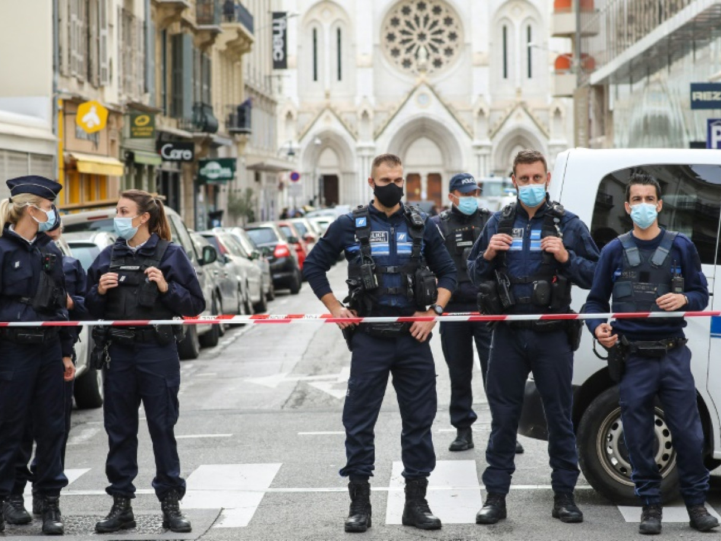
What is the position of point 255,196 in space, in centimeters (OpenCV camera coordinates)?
(-472, -331, 6195)

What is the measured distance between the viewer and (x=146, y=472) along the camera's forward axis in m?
9.43

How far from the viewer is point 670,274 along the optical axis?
731 cm

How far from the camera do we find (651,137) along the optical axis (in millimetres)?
37105

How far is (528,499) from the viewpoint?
26.9 feet

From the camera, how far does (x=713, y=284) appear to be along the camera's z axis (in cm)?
778

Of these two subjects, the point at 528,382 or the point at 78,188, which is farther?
the point at 78,188

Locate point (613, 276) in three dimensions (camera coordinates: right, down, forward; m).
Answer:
(1.37, 0.03, 7.45)

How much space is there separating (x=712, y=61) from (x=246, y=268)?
12.4m

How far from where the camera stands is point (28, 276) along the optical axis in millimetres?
7712

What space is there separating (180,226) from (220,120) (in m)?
34.9

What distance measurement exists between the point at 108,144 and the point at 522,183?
27036 mm

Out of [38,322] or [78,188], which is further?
[78,188]

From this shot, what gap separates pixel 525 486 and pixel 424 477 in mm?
1339

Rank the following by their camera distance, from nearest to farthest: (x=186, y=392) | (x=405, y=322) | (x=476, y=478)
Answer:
(x=405, y=322)
(x=476, y=478)
(x=186, y=392)

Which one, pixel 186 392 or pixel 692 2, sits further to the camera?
pixel 692 2

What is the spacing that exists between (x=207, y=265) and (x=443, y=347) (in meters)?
8.65

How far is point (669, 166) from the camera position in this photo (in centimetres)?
799

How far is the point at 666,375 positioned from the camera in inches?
288

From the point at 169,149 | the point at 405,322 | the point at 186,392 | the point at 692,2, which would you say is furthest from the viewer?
the point at 169,149

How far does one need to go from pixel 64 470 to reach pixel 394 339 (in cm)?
325

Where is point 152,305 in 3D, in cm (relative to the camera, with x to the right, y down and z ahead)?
(-112, 19, 747)

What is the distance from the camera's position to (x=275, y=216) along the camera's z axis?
235 ft
